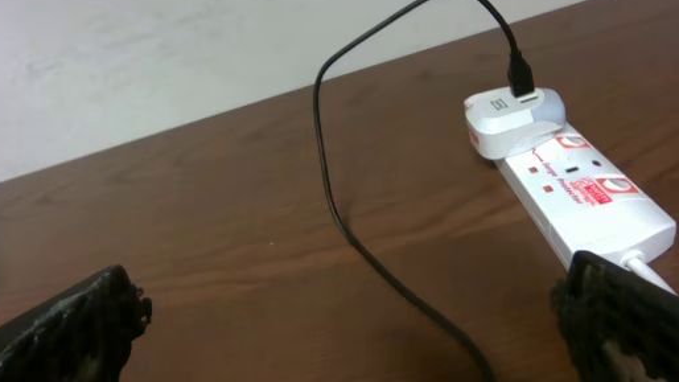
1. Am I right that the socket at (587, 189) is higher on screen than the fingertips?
yes
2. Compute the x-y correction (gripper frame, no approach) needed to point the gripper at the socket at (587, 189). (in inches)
right: 6.3; down: 2.8
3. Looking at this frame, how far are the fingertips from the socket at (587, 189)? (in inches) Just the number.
9.6
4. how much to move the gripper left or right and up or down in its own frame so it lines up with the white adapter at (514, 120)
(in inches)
right: 5.1; down: 1.8
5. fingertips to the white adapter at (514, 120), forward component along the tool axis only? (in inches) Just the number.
8.8
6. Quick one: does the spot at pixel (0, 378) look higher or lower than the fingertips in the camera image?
lower
